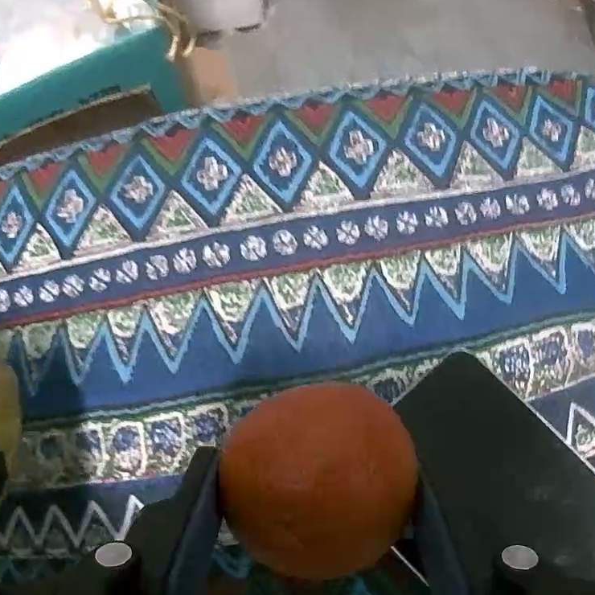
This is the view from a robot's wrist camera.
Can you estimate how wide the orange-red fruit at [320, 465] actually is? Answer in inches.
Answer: 1.7 inches
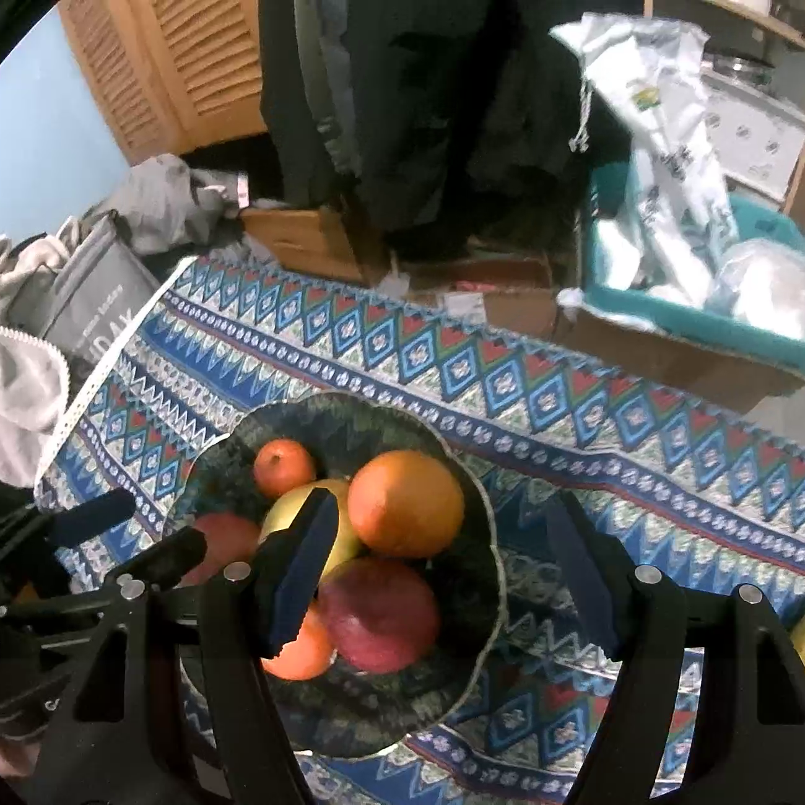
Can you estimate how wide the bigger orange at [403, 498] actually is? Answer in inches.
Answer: 2.5 inches
